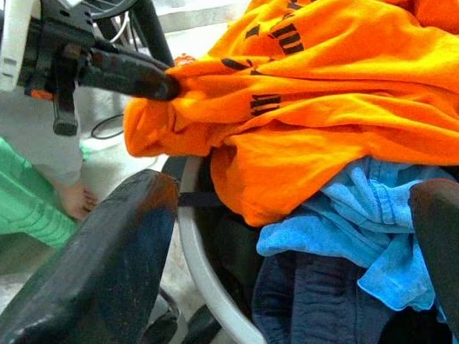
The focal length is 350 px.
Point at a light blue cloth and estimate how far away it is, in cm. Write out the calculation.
Location: (356, 221)
Edge pixels: (393, 309), (411, 165)
Span in the image = sqrt((411 - 393)^2 + (309 - 165)^2) = 145 px
Actual span ≈ 9.2 cm
Depth = focal length * actual span / span in the image = 350 * 9.2 / 145 = 22.2 cm
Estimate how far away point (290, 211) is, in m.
0.243
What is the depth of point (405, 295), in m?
0.216
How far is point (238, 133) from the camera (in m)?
0.262
